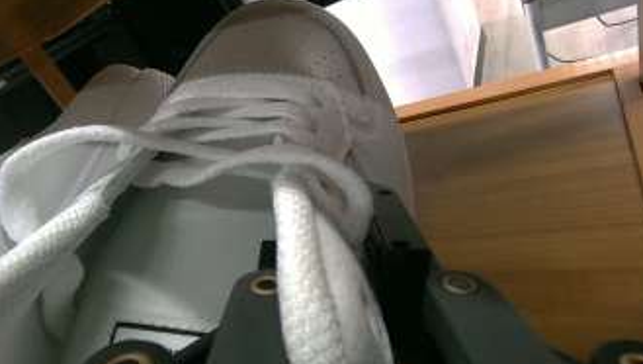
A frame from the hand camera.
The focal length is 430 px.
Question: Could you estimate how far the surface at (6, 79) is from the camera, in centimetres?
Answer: 107.7 centimeters

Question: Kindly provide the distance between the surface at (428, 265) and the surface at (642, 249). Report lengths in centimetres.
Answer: 13.2 centimeters

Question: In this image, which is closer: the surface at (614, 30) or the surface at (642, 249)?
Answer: the surface at (642, 249)

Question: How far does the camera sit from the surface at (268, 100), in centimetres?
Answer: 14.7 centimeters

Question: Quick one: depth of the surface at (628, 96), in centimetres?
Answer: 23.0 centimeters

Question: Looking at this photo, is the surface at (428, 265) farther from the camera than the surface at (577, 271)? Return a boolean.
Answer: false

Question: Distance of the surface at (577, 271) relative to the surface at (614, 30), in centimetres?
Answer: 215.2 centimeters

